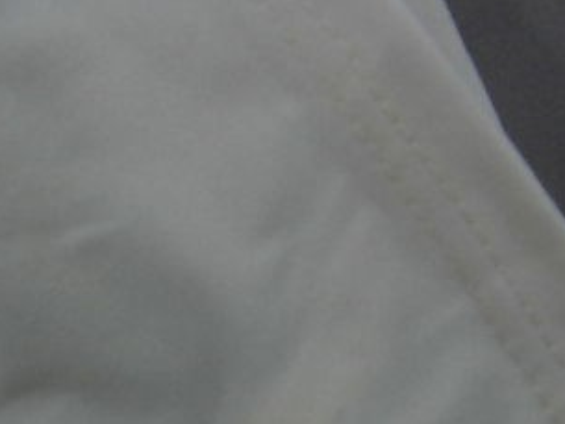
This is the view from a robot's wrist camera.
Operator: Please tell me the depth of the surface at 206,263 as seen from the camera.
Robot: about 0.14 m
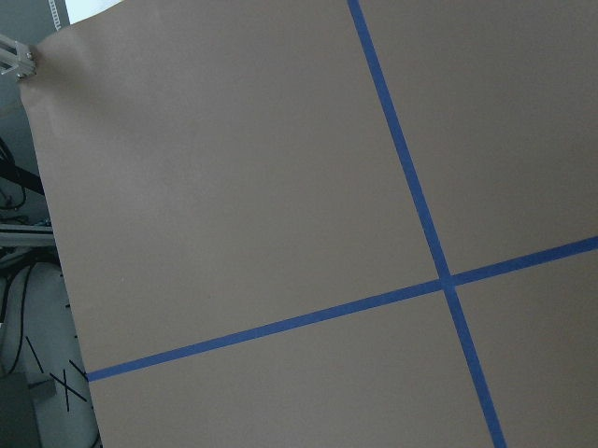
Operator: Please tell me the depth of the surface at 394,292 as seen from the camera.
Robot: about 0.39 m
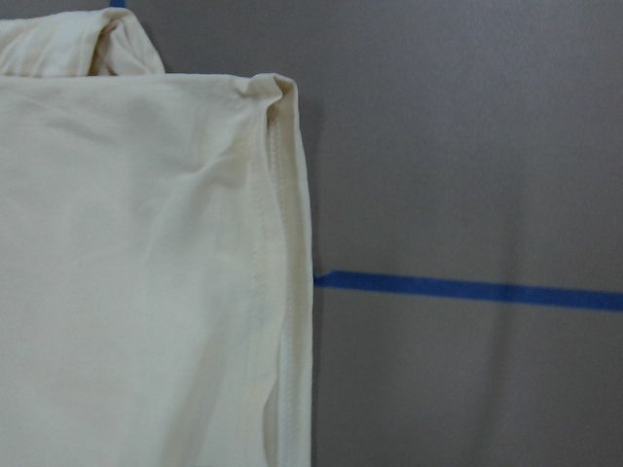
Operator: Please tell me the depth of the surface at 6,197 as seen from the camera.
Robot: about 0.27 m
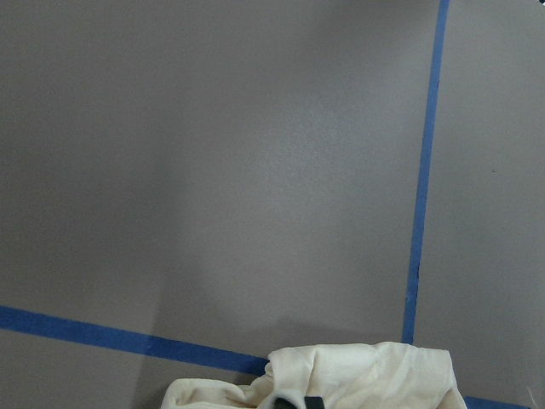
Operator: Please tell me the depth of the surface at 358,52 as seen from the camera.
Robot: about 0.30 m
